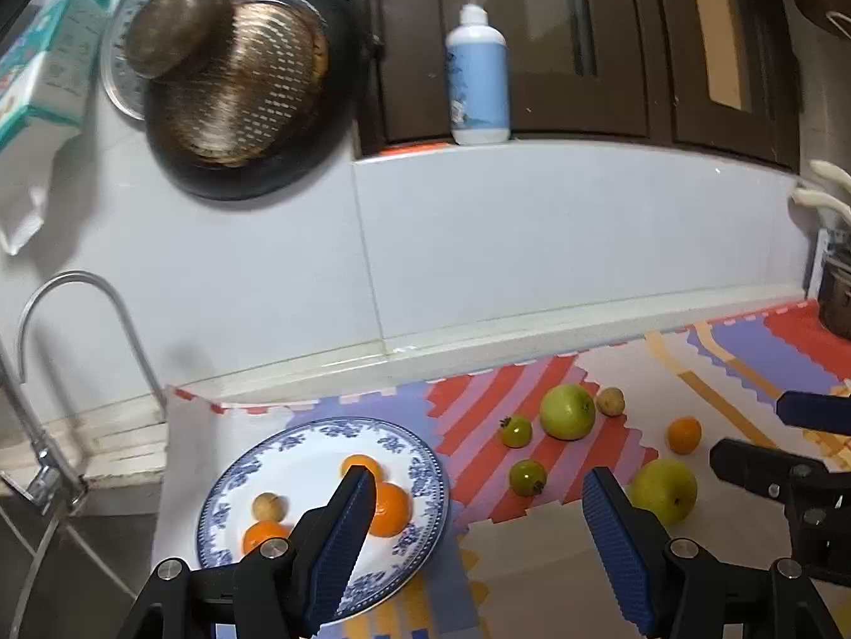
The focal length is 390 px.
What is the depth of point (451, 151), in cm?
32.1
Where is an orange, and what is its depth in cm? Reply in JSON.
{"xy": [390, 518], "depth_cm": 24.6}
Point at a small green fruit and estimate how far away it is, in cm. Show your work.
Pixel: (565, 410)
Edges: (567, 384), (567, 440)
Apparent size = 440 − 384 = 56 px
Actual size ≈ 4.8 cm
Distance = focal length × actual size / apparent size = 390 × 4.8 / 56 = 33.4 cm
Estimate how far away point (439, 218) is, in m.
0.352
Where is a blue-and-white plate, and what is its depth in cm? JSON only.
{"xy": [295, 463], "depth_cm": 32.6}
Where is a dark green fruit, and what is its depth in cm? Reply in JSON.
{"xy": [516, 429], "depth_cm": 32.5}
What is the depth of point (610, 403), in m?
0.348
